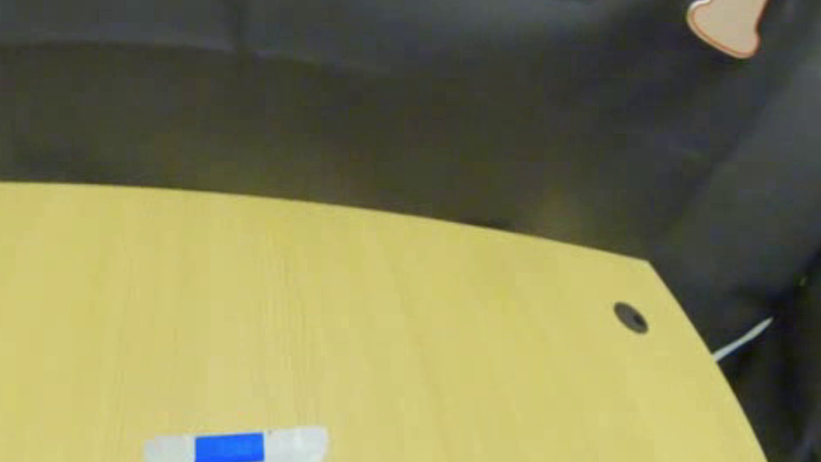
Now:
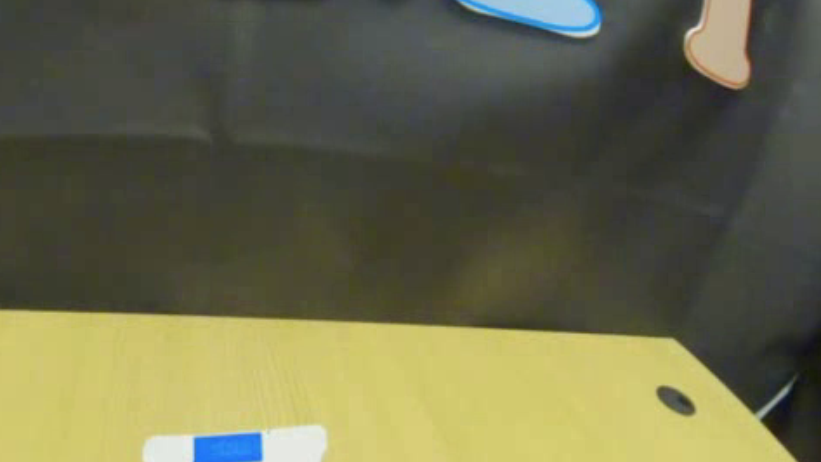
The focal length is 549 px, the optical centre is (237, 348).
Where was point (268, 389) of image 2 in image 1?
[268, 263]
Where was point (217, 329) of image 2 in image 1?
[229, 210]
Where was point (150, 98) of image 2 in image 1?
[182, 14]
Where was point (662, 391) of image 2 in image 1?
[619, 307]
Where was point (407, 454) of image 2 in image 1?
[371, 324]
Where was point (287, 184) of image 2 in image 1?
[298, 92]
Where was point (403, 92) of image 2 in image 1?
[409, 22]
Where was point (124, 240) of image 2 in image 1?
[154, 132]
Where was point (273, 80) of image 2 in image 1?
[292, 4]
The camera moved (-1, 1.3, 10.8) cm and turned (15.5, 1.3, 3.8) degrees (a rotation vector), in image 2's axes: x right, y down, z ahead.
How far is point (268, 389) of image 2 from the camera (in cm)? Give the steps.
Match in image 1: (268, 263)
Lens distortion: too large to triangulate
Depth by eye ≈ 45.1 cm
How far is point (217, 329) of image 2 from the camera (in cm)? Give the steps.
Match in image 1: (229, 210)
Lens distortion: too large to triangulate
Depth by eye ≈ 53.1 cm
